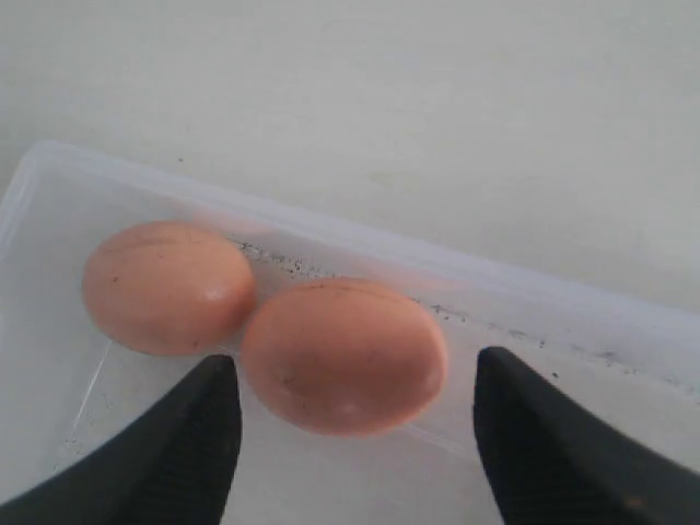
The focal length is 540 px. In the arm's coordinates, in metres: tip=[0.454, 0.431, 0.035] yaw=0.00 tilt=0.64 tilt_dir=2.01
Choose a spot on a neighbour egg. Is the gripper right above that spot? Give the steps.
Neighbour egg: pixel (165, 287)
Going straight down, the gripper lands at: (369, 390)
Offset right in the image ≈ -0.062 m
Offset up in the image ≈ 0.027 m
Image right, in the arm's axes = (cos(yaw), sin(yaw)) = (cos(0.00), sin(0.00)) = (1.000, 0.000)
Image up, in the arm's axes = (-sin(yaw), cos(yaw)) = (0.000, 1.000)
Move = offset right · image right + offset up · image up = -0.062 · (1.000, 0.000) + 0.027 · (0.000, 1.000) = (-0.062, 0.027) m
New position = tip + move = (0.454, 0.431) + (-0.062, 0.027) = (0.392, 0.458) m
Length of the move = √((-0.062)² + 0.027²) = 0.068 m
Lined up (within 0.02 m)? 0.068 ≥ 0.02, so no
